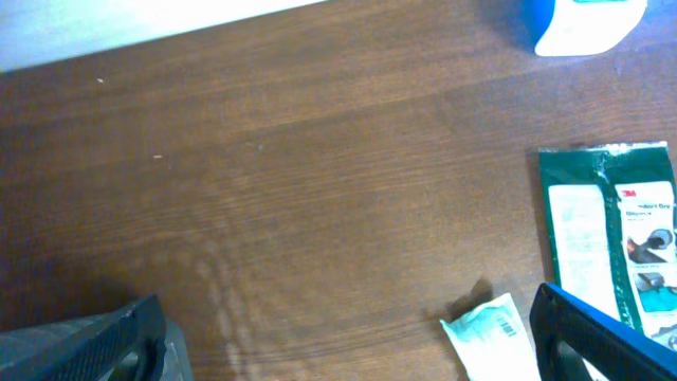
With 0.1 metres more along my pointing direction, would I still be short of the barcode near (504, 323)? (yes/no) Yes
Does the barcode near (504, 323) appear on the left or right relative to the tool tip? Should be right.
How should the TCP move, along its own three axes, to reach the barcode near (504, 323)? Shift 0.166 metres to the right, 0.199 metres down and 0.180 metres forward.
